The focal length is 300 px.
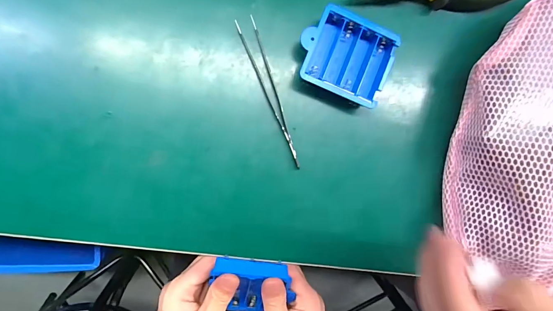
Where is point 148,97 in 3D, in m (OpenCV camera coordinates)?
(-0.107, -0.048, 0.247)

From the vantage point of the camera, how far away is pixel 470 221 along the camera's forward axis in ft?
0.814

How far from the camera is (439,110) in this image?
278 mm

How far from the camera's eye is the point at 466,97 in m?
0.268

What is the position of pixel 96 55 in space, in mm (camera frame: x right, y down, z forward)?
(-146, -81, 238)

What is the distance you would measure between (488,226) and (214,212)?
219 mm

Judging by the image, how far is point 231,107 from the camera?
0.256m

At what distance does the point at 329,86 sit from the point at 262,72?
0.058m

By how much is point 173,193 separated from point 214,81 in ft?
0.330

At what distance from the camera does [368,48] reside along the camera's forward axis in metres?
0.259

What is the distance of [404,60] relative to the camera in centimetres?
27.7

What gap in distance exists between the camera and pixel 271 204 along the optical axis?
264mm

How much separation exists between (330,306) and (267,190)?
3.048 feet

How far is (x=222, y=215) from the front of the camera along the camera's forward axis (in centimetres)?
25.8

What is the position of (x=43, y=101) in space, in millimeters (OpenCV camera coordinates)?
(-185, -43, 231)

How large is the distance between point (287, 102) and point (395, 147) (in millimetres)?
108

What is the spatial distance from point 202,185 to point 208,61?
0.104 m

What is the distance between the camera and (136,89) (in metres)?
0.245
